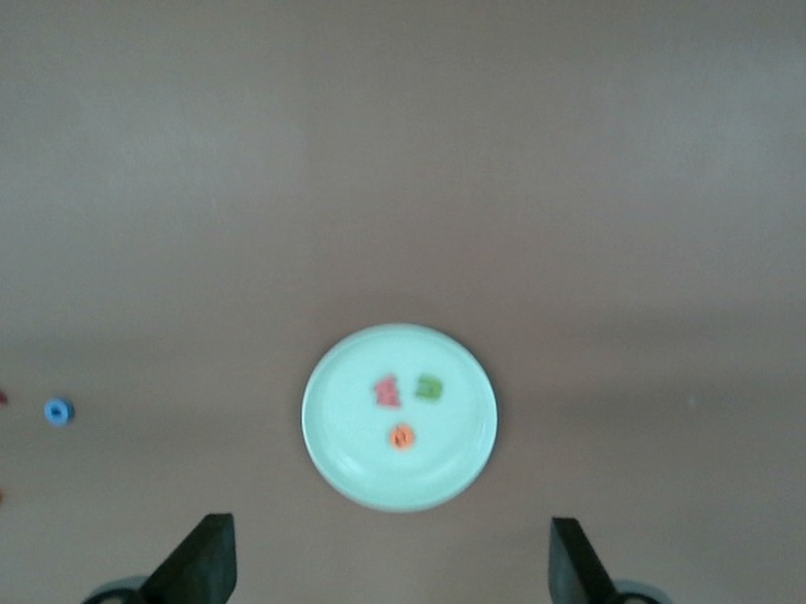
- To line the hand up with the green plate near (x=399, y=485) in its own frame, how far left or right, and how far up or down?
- Aligning the claw with the green plate near (x=399, y=485) in the gripper's frame takes 22 mm left and 152 mm down.
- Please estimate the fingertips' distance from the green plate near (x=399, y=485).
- From the end effector fingertips to the green plate near (x=399, y=485) it is 432 mm.
